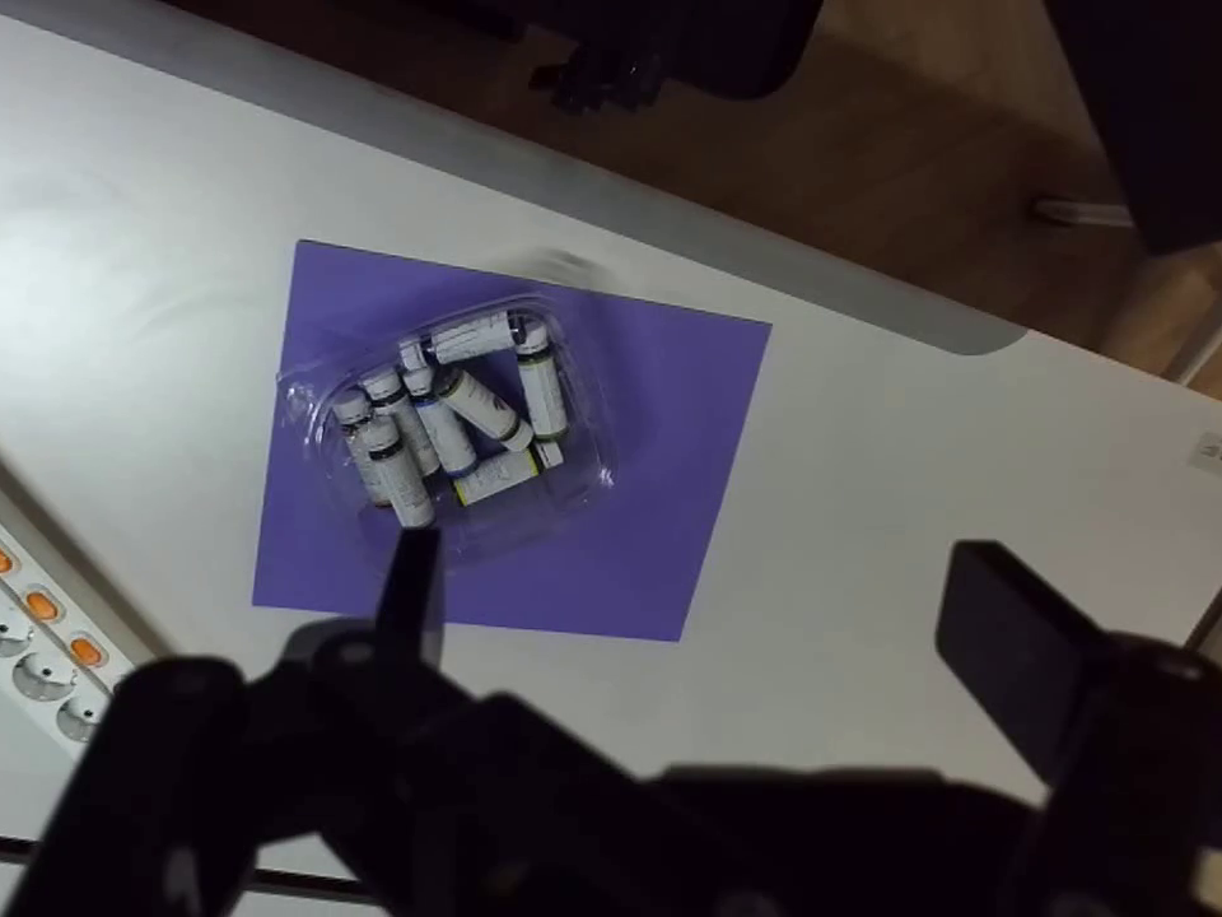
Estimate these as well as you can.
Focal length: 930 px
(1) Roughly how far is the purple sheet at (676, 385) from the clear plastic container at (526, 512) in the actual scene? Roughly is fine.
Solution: The vector from the purple sheet at (676, 385) to the clear plastic container at (526, 512) has a length of 14 cm.
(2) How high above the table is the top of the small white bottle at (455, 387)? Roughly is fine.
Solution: The top of the small white bottle at (455, 387) is 3 cm above the table.
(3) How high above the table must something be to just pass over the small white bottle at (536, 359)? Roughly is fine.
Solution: Measured up from the table, the highest point of the small white bottle at (536, 359) is at 3 cm.
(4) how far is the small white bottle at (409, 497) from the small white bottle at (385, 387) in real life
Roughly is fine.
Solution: As the crow flies, the small white bottle at (385, 387) to the small white bottle at (409, 497) is 8 cm.
